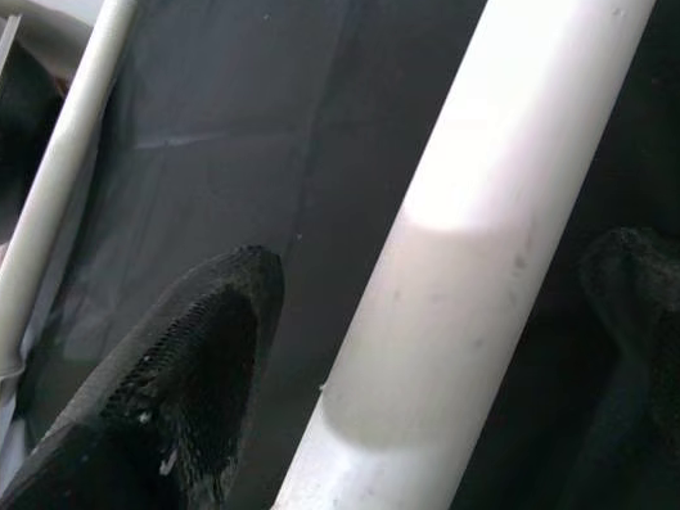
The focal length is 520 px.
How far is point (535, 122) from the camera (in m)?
0.090
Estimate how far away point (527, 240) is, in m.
0.086
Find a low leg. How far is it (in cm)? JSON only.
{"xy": [507, 188], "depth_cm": 8.7}
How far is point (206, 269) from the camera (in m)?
0.084
